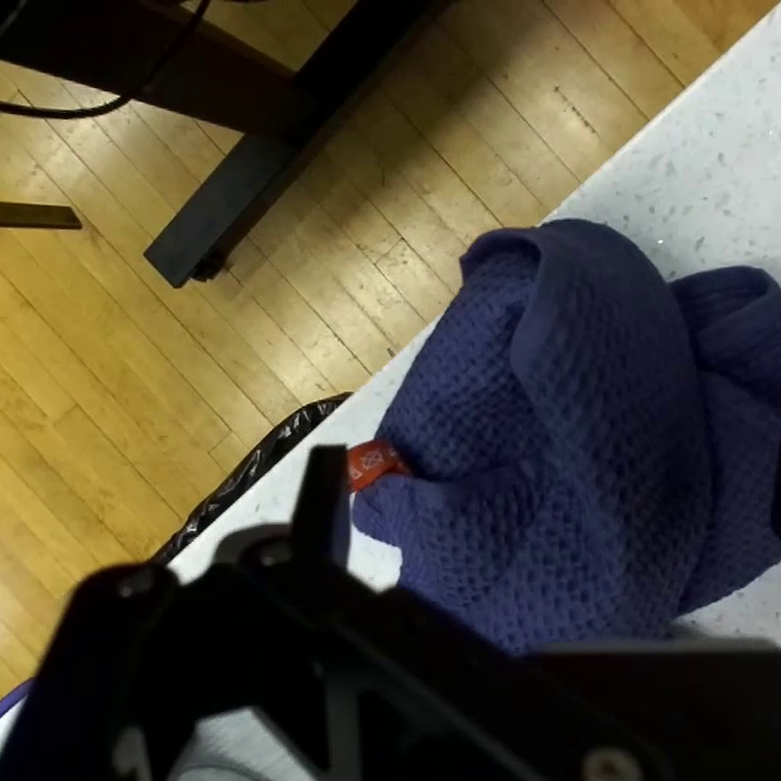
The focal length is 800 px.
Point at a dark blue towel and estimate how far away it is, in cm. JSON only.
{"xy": [606, 392], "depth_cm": 19.7}
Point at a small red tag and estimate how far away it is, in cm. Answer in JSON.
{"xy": [375, 459], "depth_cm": 24.3}
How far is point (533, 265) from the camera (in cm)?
22.4
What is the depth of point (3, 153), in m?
1.279
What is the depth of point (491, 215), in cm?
109.7
